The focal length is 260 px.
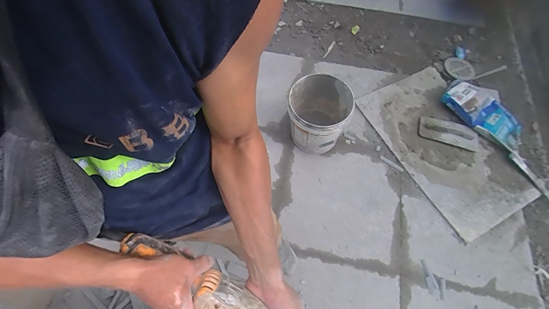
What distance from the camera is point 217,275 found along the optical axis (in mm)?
379

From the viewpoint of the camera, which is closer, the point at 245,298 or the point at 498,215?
the point at 245,298

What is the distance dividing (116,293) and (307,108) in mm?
1211

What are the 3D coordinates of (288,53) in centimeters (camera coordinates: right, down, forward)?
(9.2, -66.5, 167.8)

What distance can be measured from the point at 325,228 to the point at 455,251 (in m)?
0.556

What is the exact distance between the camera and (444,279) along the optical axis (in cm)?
106.8

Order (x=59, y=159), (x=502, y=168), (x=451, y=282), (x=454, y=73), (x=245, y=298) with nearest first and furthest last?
(x=59, y=159) → (x=245, y=298) → (x=451, y=282) → (x=502, y=168) → (x=454, y=73)

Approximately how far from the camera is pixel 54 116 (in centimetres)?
17.6

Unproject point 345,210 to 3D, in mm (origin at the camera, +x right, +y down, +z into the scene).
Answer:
(333, 263, 1204)

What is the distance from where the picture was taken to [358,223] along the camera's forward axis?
1.181 m

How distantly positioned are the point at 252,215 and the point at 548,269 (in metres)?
1.449

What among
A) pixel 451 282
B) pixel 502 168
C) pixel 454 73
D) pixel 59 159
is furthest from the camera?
pixel 454 73

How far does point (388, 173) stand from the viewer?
128.1 cm

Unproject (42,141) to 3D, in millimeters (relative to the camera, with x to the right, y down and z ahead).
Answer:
(-153, -9, 169)

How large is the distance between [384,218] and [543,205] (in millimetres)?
730

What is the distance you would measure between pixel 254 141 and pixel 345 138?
3.582 feet

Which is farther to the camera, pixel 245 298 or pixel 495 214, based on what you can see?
pixel 495 214

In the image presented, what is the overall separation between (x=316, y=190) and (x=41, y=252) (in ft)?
3.651

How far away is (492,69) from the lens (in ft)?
4.585

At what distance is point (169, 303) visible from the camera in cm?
33.4

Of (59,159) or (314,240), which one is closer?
(59,159)

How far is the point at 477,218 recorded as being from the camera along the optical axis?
114.8 cm

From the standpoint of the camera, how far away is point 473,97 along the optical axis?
123.9 centimetres
